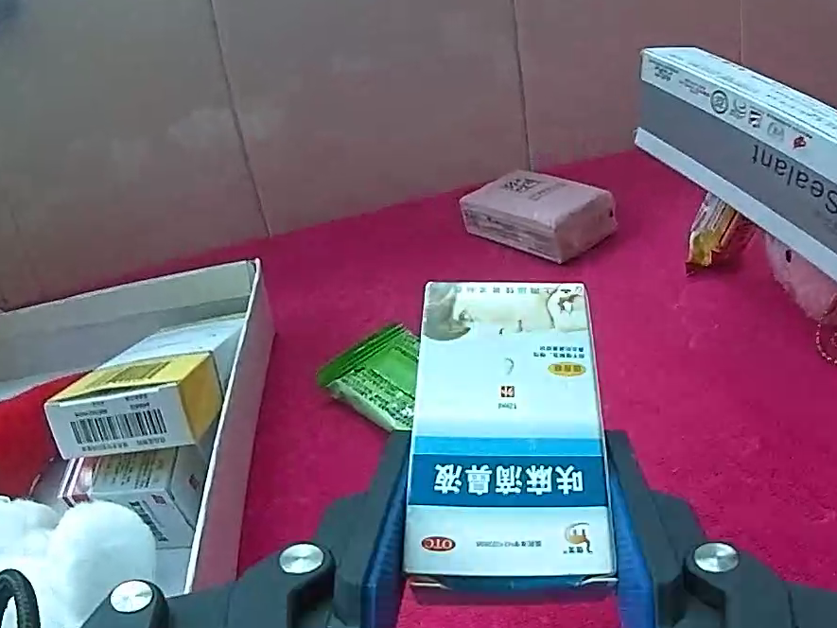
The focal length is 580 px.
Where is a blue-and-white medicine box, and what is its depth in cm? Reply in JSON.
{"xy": [505, 415], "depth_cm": 10.6}
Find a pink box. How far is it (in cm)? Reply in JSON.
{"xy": [538, 217], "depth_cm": 28.8}
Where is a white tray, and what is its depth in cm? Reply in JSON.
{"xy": [235, 415], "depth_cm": 18.3}
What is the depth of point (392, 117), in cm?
36.6
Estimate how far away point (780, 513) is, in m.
0.158
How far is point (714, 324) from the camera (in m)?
0.242
